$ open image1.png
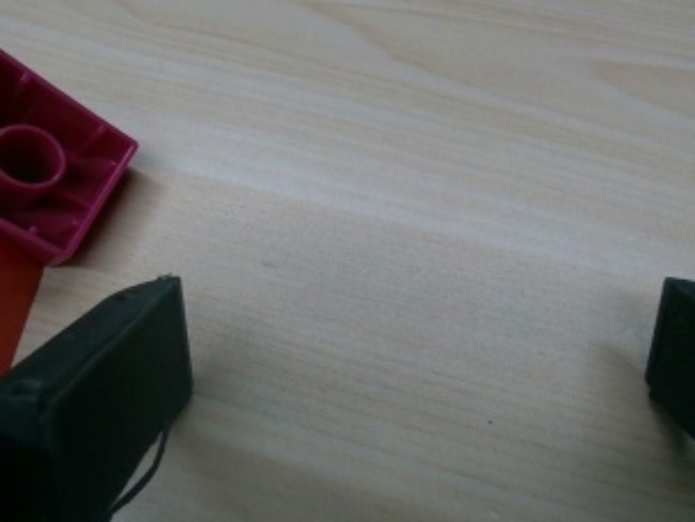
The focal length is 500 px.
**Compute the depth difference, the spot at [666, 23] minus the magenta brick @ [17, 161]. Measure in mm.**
35 mm

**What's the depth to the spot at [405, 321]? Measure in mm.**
104 mm

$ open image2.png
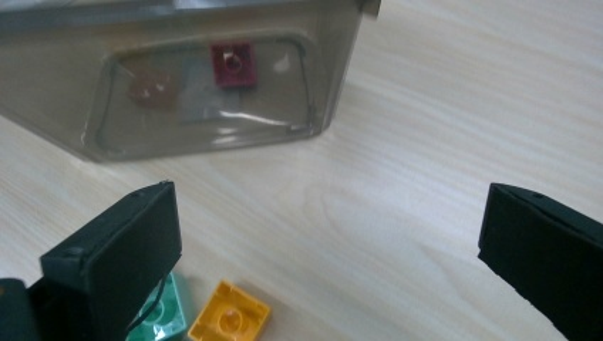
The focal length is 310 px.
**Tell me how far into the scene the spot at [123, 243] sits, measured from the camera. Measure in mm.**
63 mm

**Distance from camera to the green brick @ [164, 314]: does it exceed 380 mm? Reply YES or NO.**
NO

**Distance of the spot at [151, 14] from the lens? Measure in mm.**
109 mm

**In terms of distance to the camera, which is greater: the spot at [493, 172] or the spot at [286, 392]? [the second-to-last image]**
the spot at [493, 172]

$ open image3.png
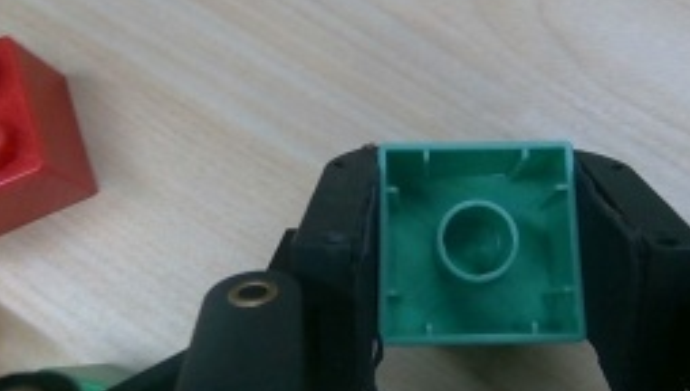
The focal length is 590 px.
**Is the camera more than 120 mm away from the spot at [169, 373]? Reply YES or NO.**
NO

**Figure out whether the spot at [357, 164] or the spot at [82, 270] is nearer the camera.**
the spot at [357, 164]

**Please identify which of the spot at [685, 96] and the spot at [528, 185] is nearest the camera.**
the spot at [528, 185]

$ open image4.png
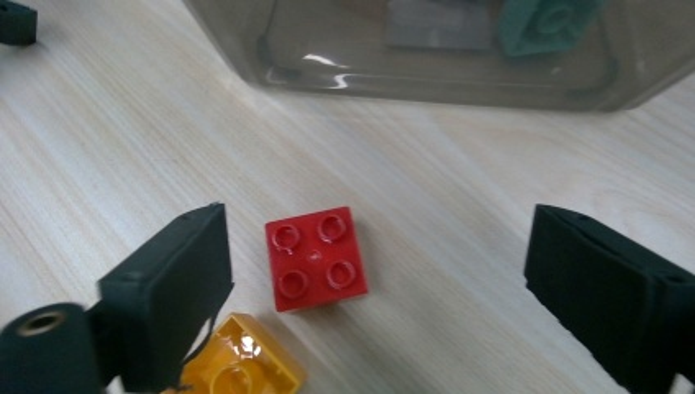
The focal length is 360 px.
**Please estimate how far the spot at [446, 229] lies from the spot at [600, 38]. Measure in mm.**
124 mm

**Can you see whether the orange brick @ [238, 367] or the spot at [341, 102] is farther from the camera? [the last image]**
the spot at [341, 102]

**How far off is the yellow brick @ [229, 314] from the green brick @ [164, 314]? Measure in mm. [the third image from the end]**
35 mm

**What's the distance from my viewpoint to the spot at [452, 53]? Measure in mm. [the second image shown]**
276 mm

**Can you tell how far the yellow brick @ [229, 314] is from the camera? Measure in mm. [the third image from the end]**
165 mm

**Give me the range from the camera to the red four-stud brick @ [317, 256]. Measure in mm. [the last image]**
124 mm

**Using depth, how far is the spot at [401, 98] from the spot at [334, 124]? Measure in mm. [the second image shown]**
61 mm

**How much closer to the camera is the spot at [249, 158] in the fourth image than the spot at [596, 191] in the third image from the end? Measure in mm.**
52 mm

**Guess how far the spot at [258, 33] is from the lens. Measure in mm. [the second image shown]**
134 mm

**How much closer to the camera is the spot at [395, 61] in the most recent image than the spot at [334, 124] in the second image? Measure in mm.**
71 mm

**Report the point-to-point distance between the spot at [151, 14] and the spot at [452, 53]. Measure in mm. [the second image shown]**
258 mm

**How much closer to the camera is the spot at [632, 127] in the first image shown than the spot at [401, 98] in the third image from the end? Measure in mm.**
128 mm

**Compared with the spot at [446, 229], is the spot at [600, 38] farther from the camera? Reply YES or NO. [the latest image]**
YES

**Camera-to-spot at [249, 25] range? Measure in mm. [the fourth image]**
185 mm

